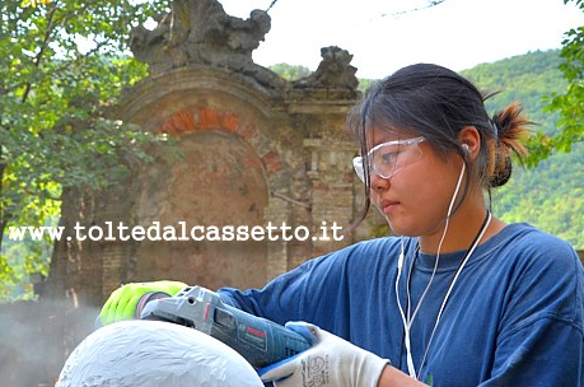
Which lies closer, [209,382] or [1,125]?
[209,382]

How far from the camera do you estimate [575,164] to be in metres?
23.0

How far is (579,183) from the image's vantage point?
21.7m

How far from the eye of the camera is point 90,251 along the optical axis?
453 inches

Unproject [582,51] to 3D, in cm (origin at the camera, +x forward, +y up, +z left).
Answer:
(919, 129, -264)

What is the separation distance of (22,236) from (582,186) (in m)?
13.2

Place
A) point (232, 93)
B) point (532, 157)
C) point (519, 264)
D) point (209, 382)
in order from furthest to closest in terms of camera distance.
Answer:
point (232, 93) → point (532, 157) → point (519, 264) → point (209, 382)

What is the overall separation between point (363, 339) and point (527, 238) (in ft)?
1.64

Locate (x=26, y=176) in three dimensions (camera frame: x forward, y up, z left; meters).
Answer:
(10.07, 0.17, 2.71)

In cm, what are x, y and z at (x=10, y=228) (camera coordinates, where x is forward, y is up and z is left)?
(1191, -42, 339)

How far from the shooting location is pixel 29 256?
14.2 metres

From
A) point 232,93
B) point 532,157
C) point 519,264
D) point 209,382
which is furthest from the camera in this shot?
point 232,93

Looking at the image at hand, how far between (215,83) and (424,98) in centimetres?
892

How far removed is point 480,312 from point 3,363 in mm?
10459

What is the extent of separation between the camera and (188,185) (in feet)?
37.9

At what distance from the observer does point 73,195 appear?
11590 mm

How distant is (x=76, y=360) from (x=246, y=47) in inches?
393

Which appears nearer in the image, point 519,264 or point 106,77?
point 519,264

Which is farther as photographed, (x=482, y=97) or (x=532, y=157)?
(x=532, y=157)

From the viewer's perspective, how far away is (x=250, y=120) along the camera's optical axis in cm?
1107

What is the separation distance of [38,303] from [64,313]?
555 millimetres

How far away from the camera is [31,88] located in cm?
1146

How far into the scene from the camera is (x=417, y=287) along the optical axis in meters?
2.20
